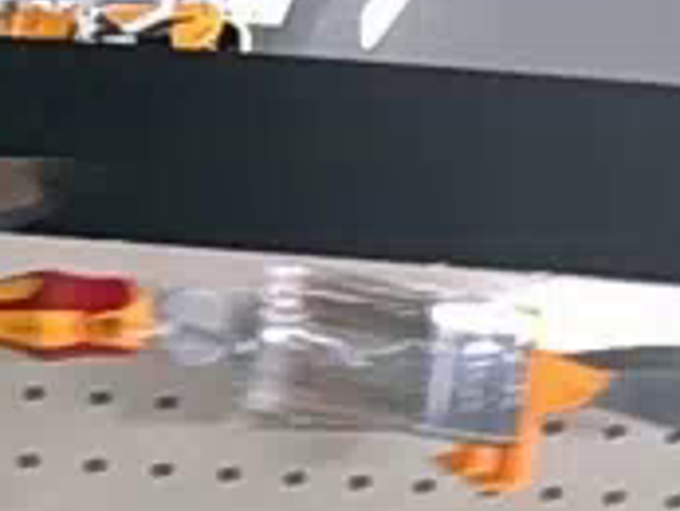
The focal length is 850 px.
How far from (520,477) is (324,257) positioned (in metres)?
0.15

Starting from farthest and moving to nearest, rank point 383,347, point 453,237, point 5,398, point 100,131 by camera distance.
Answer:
point 453,237 > point 100,131 > point 5,398 > point 383,347

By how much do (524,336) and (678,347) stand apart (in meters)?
0.07

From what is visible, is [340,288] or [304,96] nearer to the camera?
[340,288]

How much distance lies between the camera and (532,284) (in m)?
0.42

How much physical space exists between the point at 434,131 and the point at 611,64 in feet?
10.70

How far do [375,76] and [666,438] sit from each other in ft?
0.71

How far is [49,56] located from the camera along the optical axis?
0.41 meters

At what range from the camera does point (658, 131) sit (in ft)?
1.57

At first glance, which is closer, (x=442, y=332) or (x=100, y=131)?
(x=442, y=332)

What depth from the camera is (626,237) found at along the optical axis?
0.46m

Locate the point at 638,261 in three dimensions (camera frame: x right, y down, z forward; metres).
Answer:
(0.143, 0.003, 0.463)

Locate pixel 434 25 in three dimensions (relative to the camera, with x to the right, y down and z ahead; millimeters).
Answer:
(429, -1118, 4308)

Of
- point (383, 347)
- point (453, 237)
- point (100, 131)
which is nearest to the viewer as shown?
point (383, 347)

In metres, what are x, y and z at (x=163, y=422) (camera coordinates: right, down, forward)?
(-0.078, 0.073, 0.366)

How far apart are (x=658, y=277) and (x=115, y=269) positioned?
10.61 inches

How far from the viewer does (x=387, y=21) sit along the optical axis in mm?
4630

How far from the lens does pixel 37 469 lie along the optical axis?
350 millimetres

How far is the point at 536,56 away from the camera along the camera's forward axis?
3.79 m

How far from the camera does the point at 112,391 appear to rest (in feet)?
1.19

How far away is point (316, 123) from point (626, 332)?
6.82 inches

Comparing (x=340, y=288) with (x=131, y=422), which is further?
(x=131, y=422)

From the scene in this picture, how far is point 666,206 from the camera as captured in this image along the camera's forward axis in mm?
471
